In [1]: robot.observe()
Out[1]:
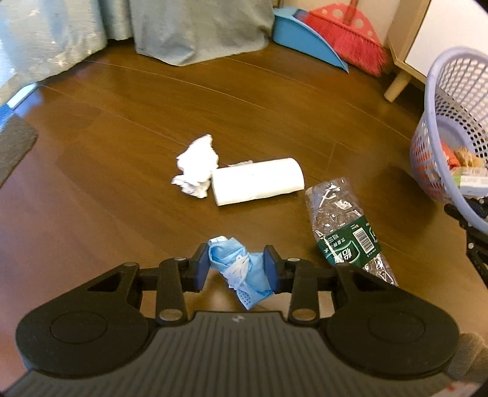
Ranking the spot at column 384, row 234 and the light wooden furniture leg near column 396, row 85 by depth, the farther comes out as the light wooden furniture leg near column 396, row 85.
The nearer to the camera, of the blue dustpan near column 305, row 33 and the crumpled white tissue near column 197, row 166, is the crumpled white tissue.
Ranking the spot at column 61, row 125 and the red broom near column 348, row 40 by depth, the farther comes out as the red broom near column 348, row 40.
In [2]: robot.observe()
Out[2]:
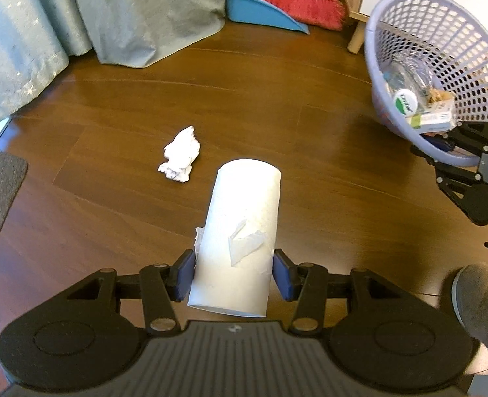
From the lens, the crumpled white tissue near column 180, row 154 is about 32.4 centimeters away.
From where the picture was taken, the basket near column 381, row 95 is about 20.4 centimeters away.
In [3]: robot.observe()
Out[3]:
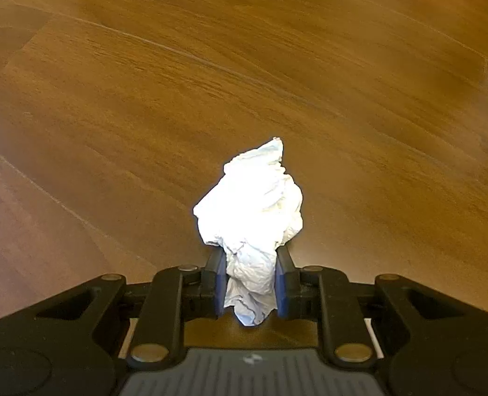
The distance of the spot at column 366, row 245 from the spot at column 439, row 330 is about 12.5 centimeters.
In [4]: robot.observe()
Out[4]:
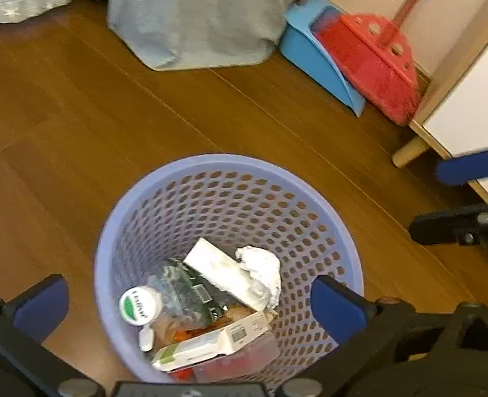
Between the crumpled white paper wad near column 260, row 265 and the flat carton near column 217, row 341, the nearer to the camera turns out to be the flat carton.
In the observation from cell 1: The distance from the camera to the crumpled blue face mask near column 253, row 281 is 13.3 centimeters.
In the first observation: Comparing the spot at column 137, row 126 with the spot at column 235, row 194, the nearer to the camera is the spot at column 235, row 194.
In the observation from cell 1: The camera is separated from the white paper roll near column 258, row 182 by 26.6 centimeters.
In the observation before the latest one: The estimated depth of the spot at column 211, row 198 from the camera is 14.8 centimeters.
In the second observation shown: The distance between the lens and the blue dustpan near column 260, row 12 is 50.8 centimeters.
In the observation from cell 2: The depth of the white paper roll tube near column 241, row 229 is 13.2 centimeters.
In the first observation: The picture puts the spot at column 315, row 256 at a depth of 25.4 centimeters.
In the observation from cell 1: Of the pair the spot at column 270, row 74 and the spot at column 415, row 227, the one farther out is the spot at column 270, row 74.
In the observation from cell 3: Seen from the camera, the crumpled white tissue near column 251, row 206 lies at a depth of 14.1 centimeters.
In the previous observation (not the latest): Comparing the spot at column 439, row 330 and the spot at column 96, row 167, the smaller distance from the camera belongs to the spot at column 439, row 330.
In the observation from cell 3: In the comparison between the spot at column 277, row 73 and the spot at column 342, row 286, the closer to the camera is the spot at column 342, row 286.
